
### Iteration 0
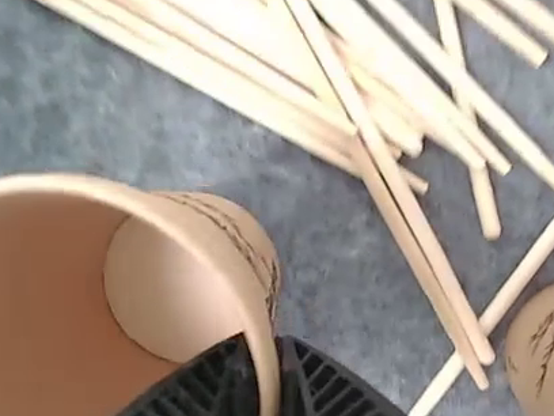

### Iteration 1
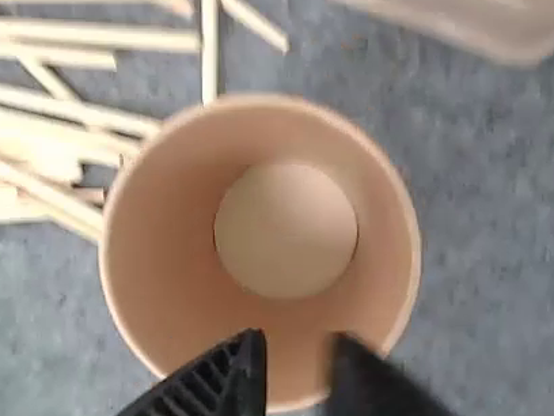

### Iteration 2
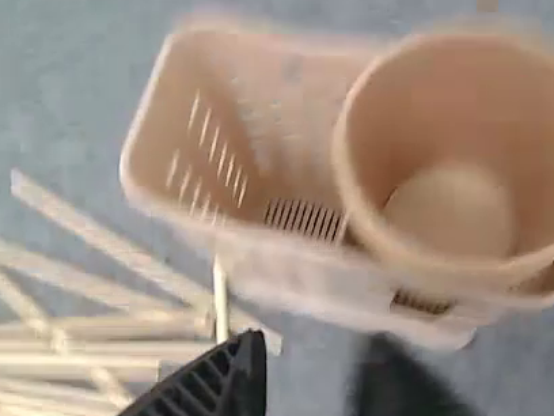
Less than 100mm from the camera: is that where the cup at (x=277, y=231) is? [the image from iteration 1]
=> No.
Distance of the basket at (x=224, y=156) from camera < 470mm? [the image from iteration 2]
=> Yes.
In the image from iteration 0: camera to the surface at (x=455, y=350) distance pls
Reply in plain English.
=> In camera coordinates, the surface at (x=455, y=350) has a depth of 201mm.
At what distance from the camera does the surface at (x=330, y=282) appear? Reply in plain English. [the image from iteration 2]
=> The z-distance from the camera to the surface at (x=330, y=282) is 239mm.
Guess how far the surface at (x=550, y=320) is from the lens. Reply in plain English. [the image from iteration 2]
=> The photo places the surface at (x=550, y=320) at a depth of 319mm.
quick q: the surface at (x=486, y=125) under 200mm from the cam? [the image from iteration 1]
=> No.
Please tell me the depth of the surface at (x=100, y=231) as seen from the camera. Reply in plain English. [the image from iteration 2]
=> The photo places the surface at (x=100, y=231) at a depth of 369mm.
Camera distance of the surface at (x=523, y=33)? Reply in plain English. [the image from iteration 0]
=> Relative to the camera, the surface at (x=523, y=33) sits at a depth of 201mm.
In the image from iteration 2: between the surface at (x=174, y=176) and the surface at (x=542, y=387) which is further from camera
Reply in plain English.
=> Between the surface at (x=542, y=387) and the surface at (x=174, y=176), the one that lies farther from the camera is the surface at (x=542, y=387).
